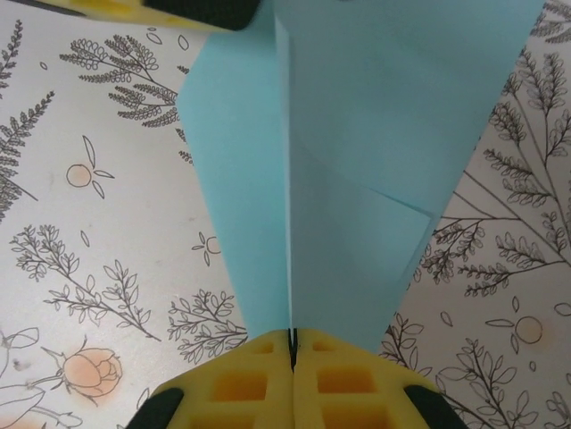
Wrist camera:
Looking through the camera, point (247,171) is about 12.0 cm away.
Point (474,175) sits 11.9 cm from the camera.
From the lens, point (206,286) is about 11.6 cm away.
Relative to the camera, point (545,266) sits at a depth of 11.7 cm.
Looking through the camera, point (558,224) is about 11.8 cm away.
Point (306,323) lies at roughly 11.5 cm from the camera.
